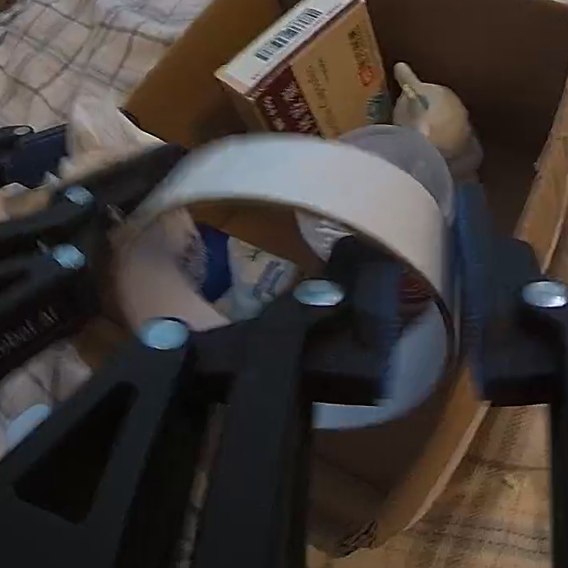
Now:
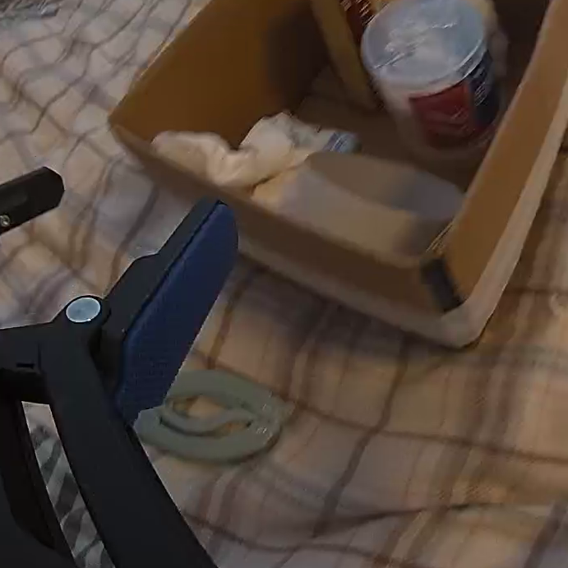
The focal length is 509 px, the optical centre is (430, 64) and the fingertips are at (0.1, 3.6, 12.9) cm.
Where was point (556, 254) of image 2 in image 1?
[515, 431]
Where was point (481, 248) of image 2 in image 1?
[417, 498]
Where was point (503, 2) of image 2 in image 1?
[478, 107]
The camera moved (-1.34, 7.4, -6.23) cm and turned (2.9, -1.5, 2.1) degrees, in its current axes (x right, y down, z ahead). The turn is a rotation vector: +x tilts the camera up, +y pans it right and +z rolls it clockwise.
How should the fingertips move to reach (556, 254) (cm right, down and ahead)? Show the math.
In image 1: (515, 431)
Lens distortion: too large to triangulate
Depth by eye ~ 23.7 cm
Right of the camera ~ 6.3 cm
Down from the camera ~ 9.5 cm
From the fingertips = (right, down, depth) - fingertips = (6.3, 9.5, 23.7) - (0.1, 3.6, 12.9) = (6.2, 5.9, 10.8) cm
Between the fingers? no
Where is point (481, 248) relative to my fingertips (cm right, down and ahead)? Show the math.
In image 1: (417, 498)
Lens distortion: too large to triangulate
Depth by eye ~ 17.0 cm
Right of the camera ~ 1.8 cm
Down from the camera ~ 6.5 cm
From the fingertips = (right, down, depth) - fingertips = (1.8, 6.5, 17.0) - (0.1, 3.6, 12.9) = (1.7, 2.9, 4.1) cm
Between the fingers? no
